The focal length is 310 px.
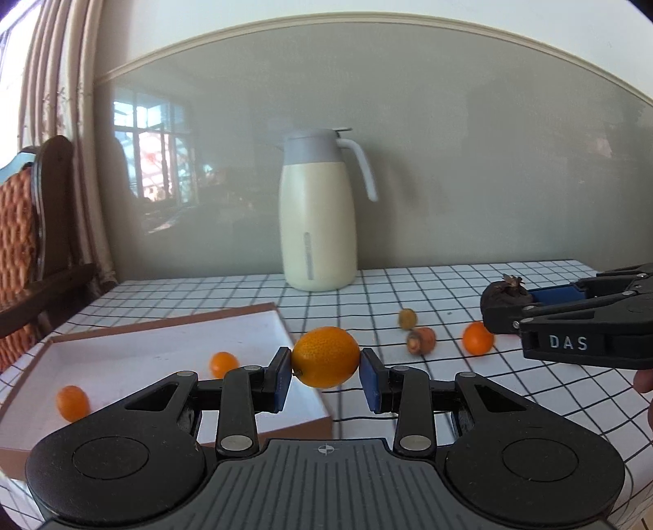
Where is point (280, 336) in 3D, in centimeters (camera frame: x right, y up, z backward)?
(-6.0, -7.0, -38.8)

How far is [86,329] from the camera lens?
416mm

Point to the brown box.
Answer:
(172, 326)

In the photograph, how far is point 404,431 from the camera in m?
0.066

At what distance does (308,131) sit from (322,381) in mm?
432

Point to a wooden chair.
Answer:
(37, 245)

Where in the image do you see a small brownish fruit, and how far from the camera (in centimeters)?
[407,318], 38.6 centimeters

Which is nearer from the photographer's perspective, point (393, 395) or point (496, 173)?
point (393, 395)

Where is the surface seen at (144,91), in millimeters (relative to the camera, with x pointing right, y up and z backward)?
(-447, 468, -540)

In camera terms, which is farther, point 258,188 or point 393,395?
point 258,188

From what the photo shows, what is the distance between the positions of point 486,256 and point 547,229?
0.197 meters

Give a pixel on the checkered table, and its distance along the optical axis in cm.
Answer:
(408,294), 50.5 cm

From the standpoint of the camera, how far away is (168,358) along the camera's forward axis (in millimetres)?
341

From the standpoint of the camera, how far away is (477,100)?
53.3cm

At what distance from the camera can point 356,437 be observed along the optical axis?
0.757ft

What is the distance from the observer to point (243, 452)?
5.8 cm

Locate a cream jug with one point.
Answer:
(318, 212)

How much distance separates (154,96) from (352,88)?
0.467 metres

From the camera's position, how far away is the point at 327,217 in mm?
496

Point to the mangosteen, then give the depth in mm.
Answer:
(504, 296), 194 mm

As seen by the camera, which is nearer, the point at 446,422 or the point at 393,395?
the point at 393,395

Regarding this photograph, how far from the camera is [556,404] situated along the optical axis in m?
0.221

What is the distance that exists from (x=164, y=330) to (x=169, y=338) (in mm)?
12
